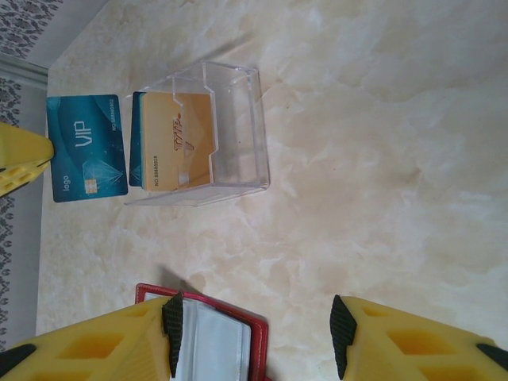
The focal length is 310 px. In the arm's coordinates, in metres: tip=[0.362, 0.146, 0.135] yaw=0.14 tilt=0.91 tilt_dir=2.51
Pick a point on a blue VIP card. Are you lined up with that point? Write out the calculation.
Blue VIP card: at (89, 171)
Spot straight below the gripper: (396, 273)
Error right in the picture ≈ -0.186 m
Error up in the picture ≈ 0.073 m
Picture right, in the arm's axes = (cos(yaw), sin(yaw)) = (cos(0.14), sin(0.14)) = (0.990, 0.140)
Picture up, in the arm's axes = (-sin(yaw), cos(yaw)) = (-0.140, 0.990)
Move = error right × picture right + error up × picture up = -0.186 × (0.990, 0.140) + 0.073 × (-0.140, 0.990) = (-0.194, 0.046) m
New position = tip + move = (0.362, 0.146) + (-0.194, 0.046) = (0.168, 0.192) m
Length of the move = √((-0.194)² + 0.046²) = 0.199 m
Lined up (within 0.02 m)? 0.199 ≥ 0.02, so no
